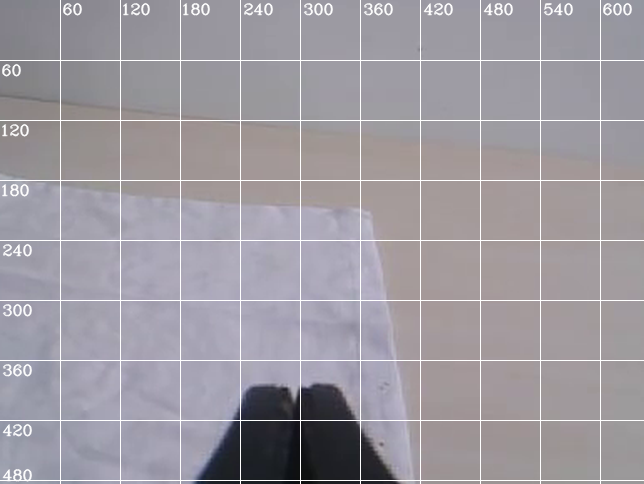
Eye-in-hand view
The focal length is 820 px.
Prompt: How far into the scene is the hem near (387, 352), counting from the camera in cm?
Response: About 44.6 centimeters.

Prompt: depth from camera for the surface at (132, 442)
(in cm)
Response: It's about 36.8 centimeters away.

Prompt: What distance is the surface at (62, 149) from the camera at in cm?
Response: The depth is 59.6 centimeters.

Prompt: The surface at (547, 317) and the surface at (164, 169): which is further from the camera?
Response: The surface at (164, 169) is more distant.

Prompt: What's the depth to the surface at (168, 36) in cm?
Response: Roughly 63.8 centimeters.

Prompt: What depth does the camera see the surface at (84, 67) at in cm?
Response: Roughly 65.4 centimeters.

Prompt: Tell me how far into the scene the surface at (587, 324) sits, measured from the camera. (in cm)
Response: Roughly 49.5 centimeters.

